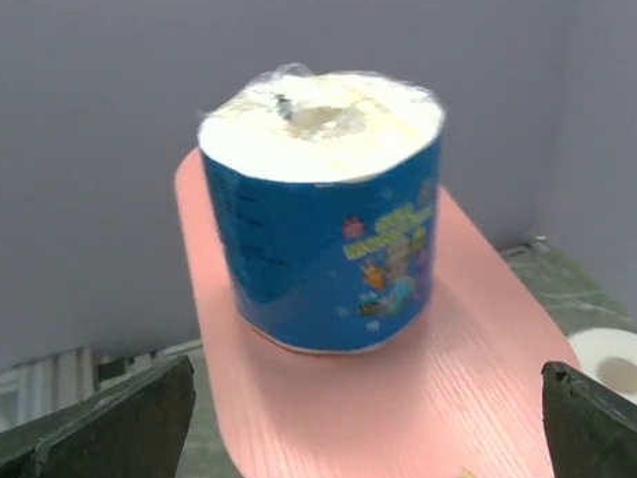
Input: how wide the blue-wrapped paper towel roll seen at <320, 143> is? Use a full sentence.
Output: The span of the blue-wrapped paper towel roll seen at <320, 143> from edge to edge is 3.9 in.
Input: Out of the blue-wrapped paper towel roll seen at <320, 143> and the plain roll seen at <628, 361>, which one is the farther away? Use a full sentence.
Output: In this photo, of the blue-wrapped paper towel roll seen at <320, 143> and the plain roll seen at <628, 361>, the more distant one is the plain roll.
